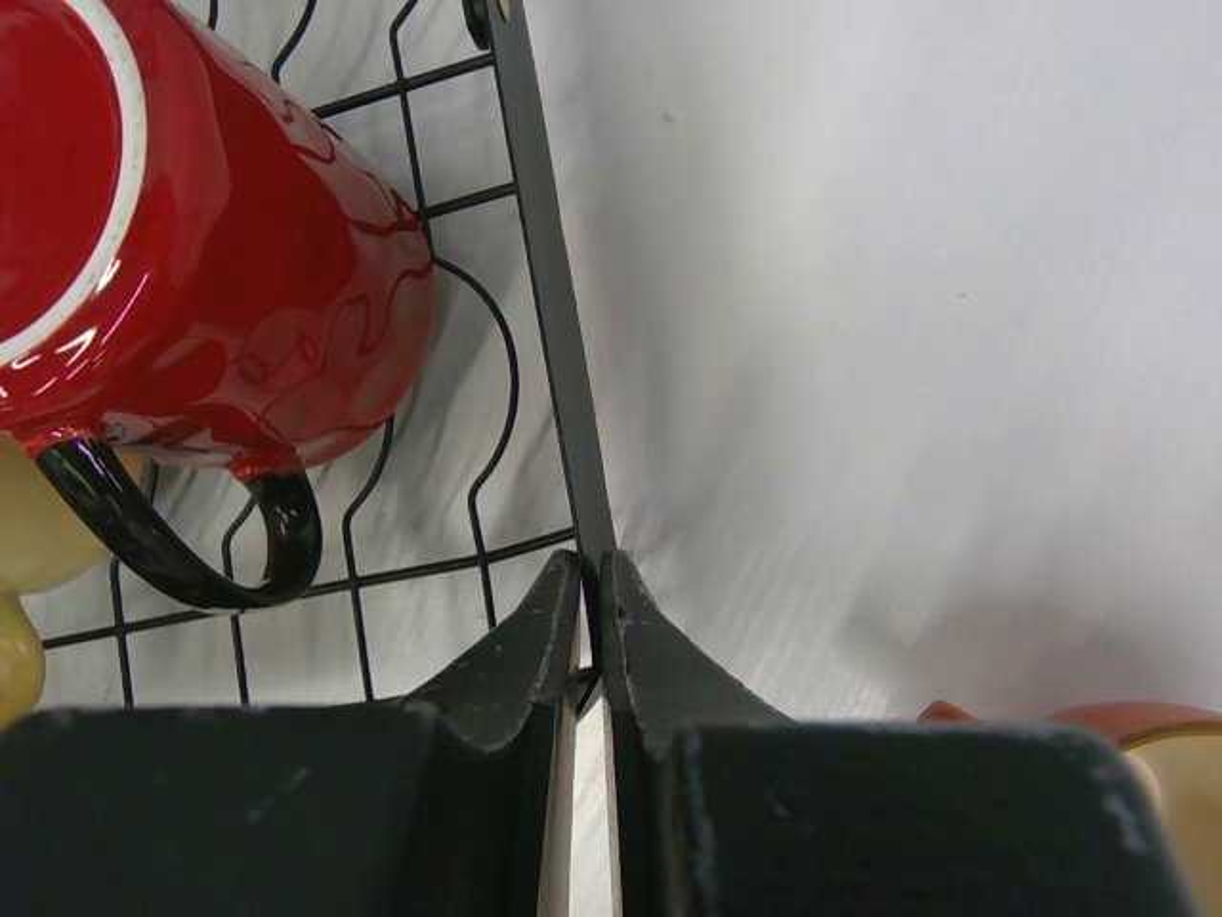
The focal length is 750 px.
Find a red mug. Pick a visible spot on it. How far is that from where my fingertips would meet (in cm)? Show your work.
Where the fingertips would meet: at (592, 566), depth ≈ 14.9 cm
Red mug: at (218, 300), depth ≈ 12.0 cm
Ahead = object depth - fingertip depth = 12.0 - 14.9 = -2.9 cm
Right of the fingertips ≈ -6.0 cm
Down from the fingertips ≈ -4.7 cm
Straight-line distance = sqrt(ahead^2 + right^2 + down^2) = sqrt((-2.9)^2 + (-6.0)^2 + (-4.7)^2) = 8.2 cm
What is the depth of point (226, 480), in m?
0.223
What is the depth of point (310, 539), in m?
0.167
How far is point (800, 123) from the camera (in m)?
0.200
